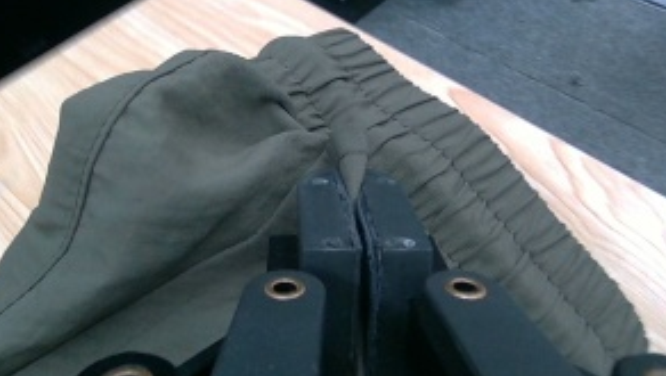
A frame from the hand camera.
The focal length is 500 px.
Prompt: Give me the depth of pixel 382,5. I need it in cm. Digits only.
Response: 131.4

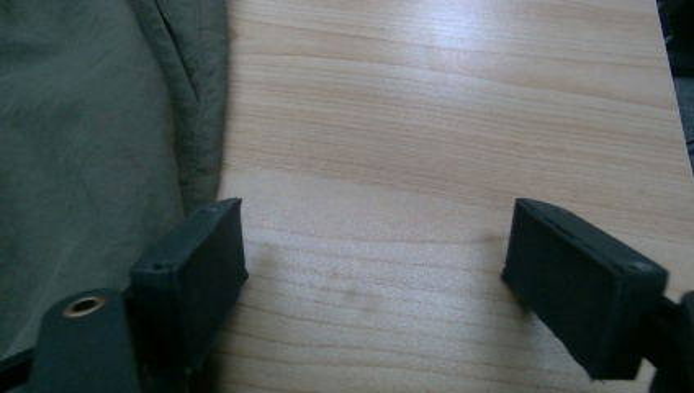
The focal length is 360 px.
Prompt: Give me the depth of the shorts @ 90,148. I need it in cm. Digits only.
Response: 9.5

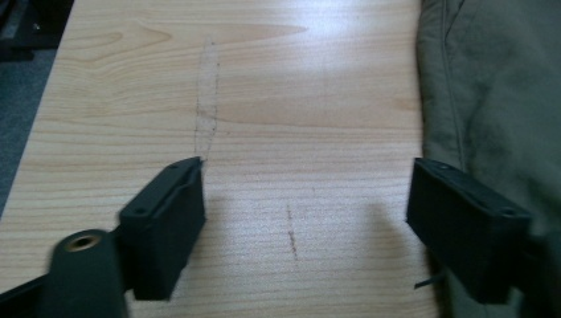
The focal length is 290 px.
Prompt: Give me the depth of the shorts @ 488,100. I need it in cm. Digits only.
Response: 12.1

